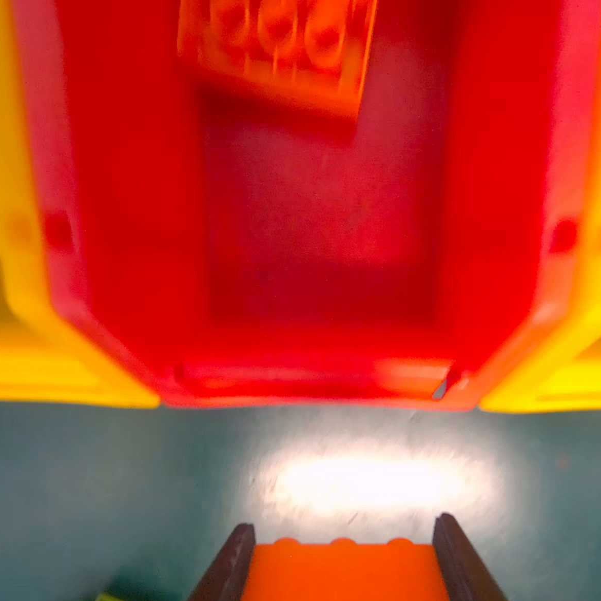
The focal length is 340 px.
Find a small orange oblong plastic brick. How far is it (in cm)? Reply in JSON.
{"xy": [343, 578], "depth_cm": 7.7}
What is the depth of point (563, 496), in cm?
17.9
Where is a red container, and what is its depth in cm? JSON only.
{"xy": [282, 255], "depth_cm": 15.2}
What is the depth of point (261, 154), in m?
0.145
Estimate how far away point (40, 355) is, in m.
0.127
